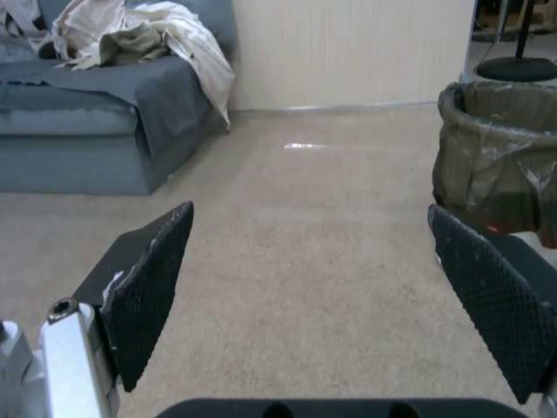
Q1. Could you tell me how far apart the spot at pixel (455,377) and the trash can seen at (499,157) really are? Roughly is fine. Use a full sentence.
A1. The 3D distance between the spot at pixel (455,377) and the trash can seen at (499,157) comes to 10 in.

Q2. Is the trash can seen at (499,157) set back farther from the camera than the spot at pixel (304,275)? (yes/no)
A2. No.

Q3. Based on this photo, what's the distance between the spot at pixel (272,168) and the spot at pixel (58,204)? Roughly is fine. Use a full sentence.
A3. The Euclidean distance from the spot at pixel (272,168) to the spot at pixel (58,204) measures 28 in.

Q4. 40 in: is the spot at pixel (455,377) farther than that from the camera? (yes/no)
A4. No.

